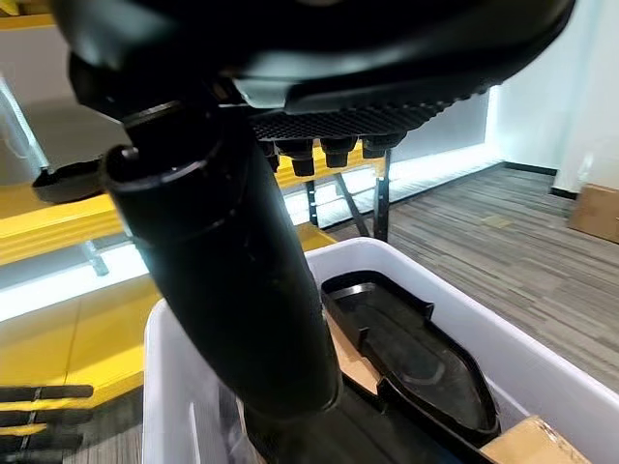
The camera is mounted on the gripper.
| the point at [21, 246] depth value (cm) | 46 |
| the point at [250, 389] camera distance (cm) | 8 |
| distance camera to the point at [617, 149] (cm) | 124 |
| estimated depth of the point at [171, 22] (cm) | 4 |
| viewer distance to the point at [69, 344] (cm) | 80 |
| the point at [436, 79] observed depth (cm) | 5 |
